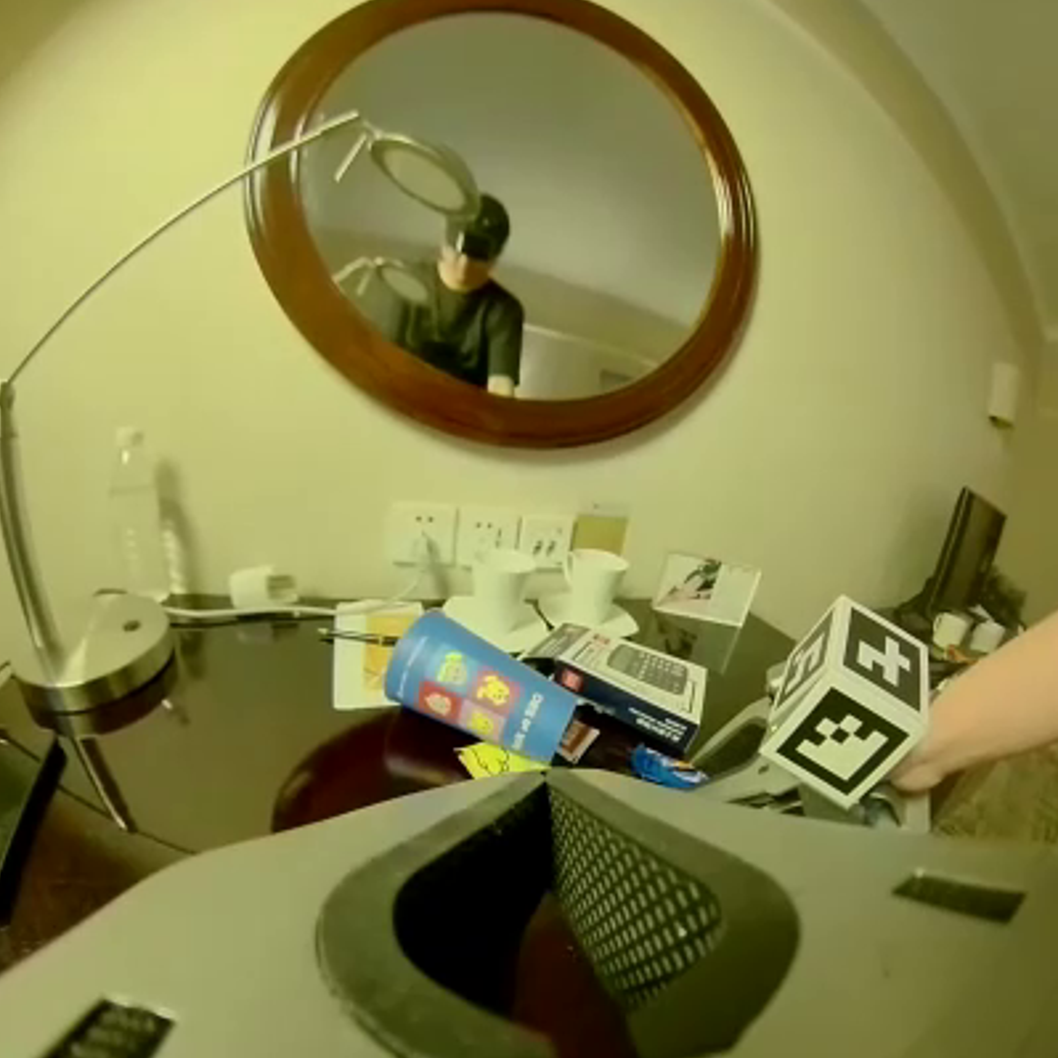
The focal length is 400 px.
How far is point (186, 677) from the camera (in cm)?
31.8
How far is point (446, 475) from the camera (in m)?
0.55
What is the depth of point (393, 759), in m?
0.30
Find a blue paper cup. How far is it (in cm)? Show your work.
Pixel: (475, 685)
Edge pixels: (395, 645), (563, 729)
Span in pixels = √((563 − 395)² + (729 − 645)²) = 188 px
Real span ≈ 15.4 cm
Depth = focal length × real span / span in pixels = 400 × 15.4 / 188 = 32.8 cm
